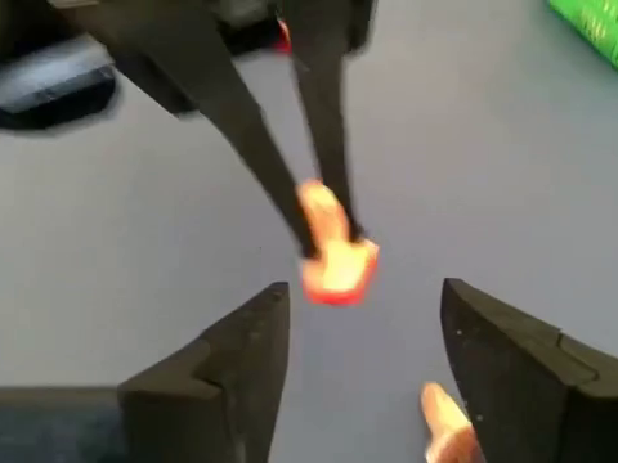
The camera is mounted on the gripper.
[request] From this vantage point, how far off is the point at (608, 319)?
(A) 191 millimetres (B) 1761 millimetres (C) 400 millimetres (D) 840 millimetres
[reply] A
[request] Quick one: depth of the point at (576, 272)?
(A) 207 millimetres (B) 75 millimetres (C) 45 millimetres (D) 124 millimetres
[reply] A
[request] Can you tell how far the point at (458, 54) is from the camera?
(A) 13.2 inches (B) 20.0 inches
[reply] A
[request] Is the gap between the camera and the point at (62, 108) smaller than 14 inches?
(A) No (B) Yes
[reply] B
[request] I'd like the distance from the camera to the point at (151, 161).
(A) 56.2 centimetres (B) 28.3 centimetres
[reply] B
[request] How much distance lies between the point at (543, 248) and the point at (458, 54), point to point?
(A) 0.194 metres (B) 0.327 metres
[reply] A
